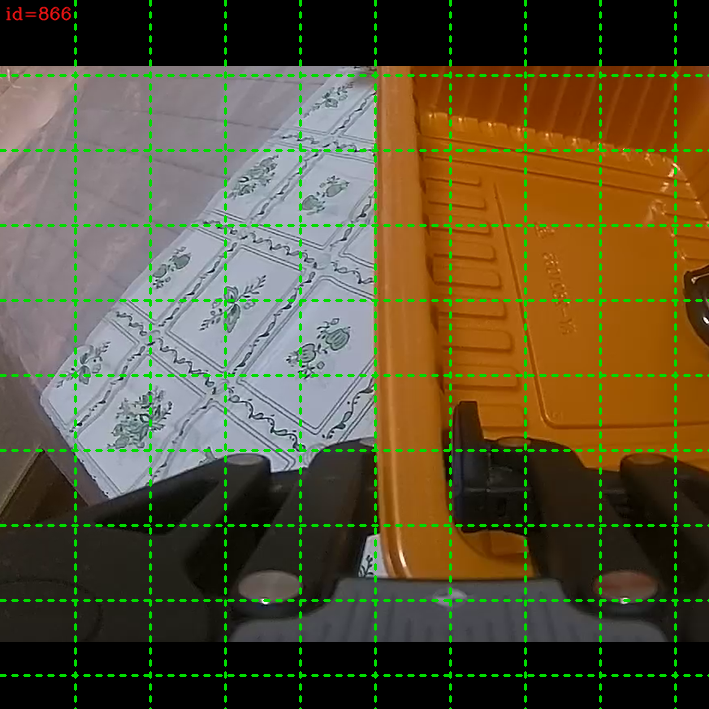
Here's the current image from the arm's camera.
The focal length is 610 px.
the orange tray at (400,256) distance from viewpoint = 144 mm
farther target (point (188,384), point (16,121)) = point (16,121)
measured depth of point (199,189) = 500 mm
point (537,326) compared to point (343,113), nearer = point (537,326)
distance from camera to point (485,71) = 269 mm
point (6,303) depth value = 575 mm
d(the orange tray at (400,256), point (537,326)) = 94 mm
